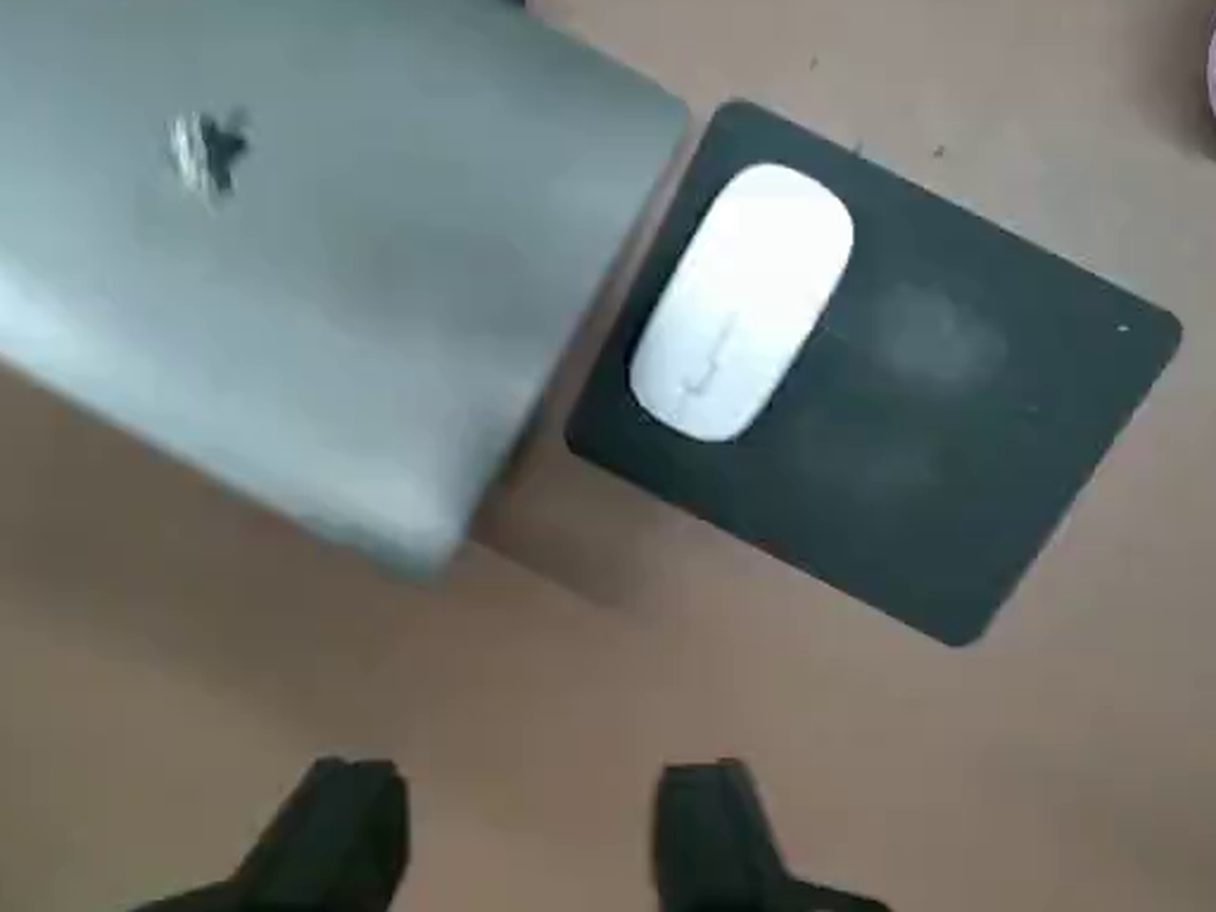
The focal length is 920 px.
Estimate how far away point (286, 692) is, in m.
0.475
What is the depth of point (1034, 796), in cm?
42.7
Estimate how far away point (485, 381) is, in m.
0.343
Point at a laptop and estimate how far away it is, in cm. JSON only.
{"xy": [274, 193], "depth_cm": 34.1}
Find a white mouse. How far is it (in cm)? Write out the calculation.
Location: (758, 274)
Edge pixels: (670, 427), (811, 179)
Size in the image = √((811 - 670)² + (427 - 179)²) = 285 px
Actual size ≈ 11.2 cm
Distance from the camera = focal length · actual size / size in the image = 920 · 11.2 / 285 = 36.2 cm
